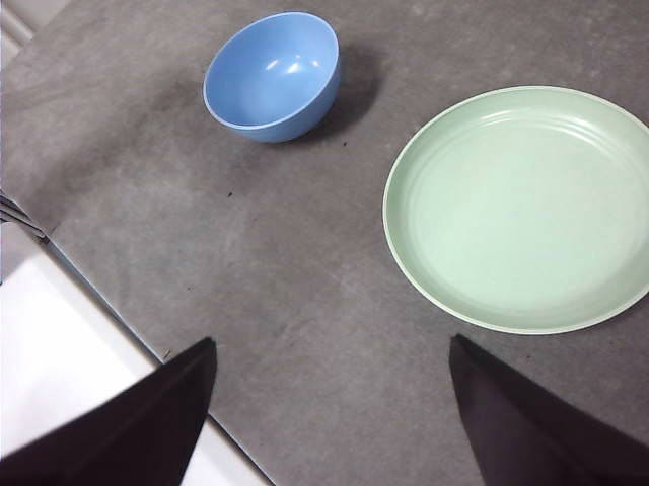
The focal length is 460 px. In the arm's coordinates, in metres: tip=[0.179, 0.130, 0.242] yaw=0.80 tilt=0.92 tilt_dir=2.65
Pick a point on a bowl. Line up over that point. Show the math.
Bowl: at (272, 76)
Going straight down, the gripper lands at: (440, 437)
Gap right in the picture ≈ -0.133 m
Gap up in the picture ≈ 0.348 m
Picture right, in the arm's axes = (cos(yaw), sin(yaw)) = (cos(0.80), sin(0.80)) = (0.697, 0.717)
Picture up, in the arm's axes = (-sin(yaw), cos(yaw)) = (-0.717, 0.697)
Move = gap right * picture right + gap up * picture up = -0.133 * (0.697, 0.717) + 0.348 * (-0.717, 0.697) = (-0.342, 0.147) m
Goal = tip + move = (0.179, 0.130) + (-0.342, 0.147) = (-0.163, 0.277) m
Distance to move = sqrt((-0.342)^2 + 0.147^2) = 0.372 m
Lined up before moving (within 0.02 m)? 0.372 >= 0.02, so no
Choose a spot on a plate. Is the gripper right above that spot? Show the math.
Plate: at (522, 208)
Going straight down, the gripper lands at: (440, 437)
Gap right in the picture ≈ 0.080 m
Gap up in the picture ≈ 0.159 m
Picture right, in the arm's axes = (cos(yaw), sin(yaw)) = (cos(0.80), sin(0.80)) = (0.697, 0.717)
Picture up, in the arm's axes = (-sin(yaw), cos(yaw)) = (-0.717, 0.697)
Move = gap right * picture right + gap up * picture up = 0.080 * (0.697, 0.717) + 0.159 * (-0.717, 0.697) = (-0.058, 0.168) m
Goal = tip + move = (0.179, 0.130) + (-0.058, 0.168) = (0.121, 0.298) m
Distance to move = sqrt((-0.058)^2 + 0.168^2) = 0.178 m
Lined up (within 0.02 m)? 0.178 >= 0.02, so no
